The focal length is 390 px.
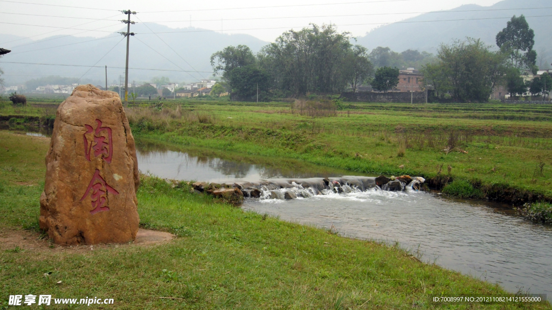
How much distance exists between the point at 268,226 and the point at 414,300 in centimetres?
360

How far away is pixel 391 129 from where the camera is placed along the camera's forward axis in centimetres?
2603

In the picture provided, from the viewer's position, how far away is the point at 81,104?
612 centimetres

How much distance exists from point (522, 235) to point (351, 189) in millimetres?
6121

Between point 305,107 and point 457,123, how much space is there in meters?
14.8

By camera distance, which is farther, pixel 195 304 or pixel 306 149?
pixel 306 149

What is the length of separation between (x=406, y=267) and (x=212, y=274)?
3.59 meters

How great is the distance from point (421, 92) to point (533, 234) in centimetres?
4472

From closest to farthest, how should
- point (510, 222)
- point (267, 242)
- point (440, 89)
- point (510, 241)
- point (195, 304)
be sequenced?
point (195, 304) → point (267, 242) → point (510, 241) → point (510, 222) → point (440, 89)

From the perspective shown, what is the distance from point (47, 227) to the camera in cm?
598

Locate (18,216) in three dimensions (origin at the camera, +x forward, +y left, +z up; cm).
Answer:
(682, 446, -107)

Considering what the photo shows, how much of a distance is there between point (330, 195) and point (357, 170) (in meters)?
4.58

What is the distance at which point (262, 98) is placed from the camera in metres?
63.9

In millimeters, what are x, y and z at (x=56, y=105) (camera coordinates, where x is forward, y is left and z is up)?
(43562, 24321, 5461)

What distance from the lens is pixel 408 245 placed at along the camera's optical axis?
354 inches

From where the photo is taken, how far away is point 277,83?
6931 centimetres

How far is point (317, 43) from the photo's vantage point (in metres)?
62.3

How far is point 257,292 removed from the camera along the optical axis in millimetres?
4719

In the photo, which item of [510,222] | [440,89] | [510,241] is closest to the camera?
[510,241]

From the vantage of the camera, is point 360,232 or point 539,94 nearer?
point 360,232

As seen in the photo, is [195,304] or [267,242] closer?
[195,304]

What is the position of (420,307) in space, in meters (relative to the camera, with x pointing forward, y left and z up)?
(5.10, -1.87, -1.98)

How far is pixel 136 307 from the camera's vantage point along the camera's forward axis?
161 inches
